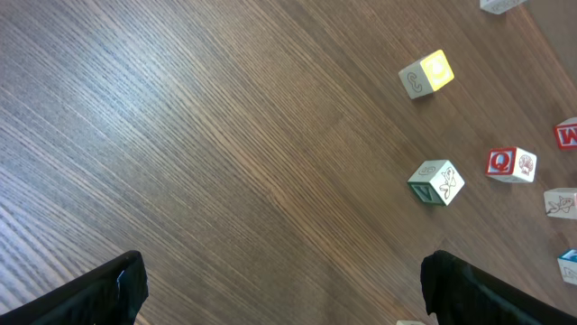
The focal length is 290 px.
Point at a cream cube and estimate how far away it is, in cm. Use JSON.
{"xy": [435, 181], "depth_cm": 25.7}
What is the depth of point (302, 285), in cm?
24.5
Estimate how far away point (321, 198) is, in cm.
25.4
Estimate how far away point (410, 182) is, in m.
0.28
